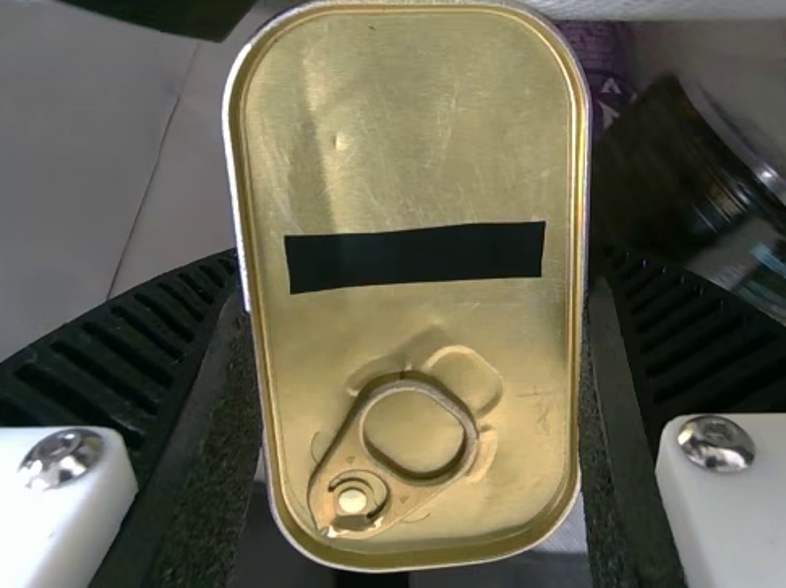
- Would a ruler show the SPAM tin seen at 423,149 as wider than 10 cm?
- No
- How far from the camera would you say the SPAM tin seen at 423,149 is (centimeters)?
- Approx. 9.9 cm
